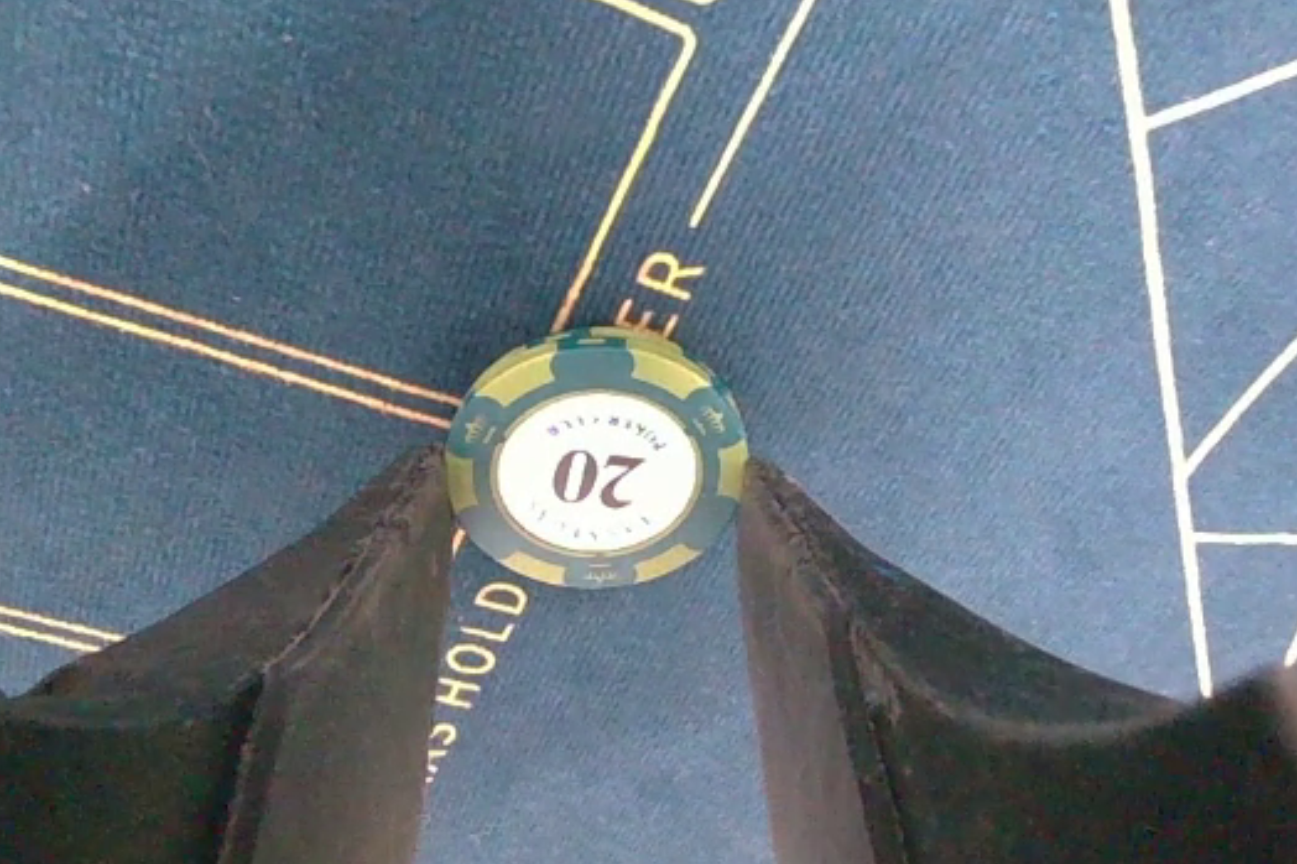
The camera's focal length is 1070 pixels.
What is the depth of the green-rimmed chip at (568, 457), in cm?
14.1
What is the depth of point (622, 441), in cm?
13.9
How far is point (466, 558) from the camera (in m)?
0.17
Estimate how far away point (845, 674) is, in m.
0.08
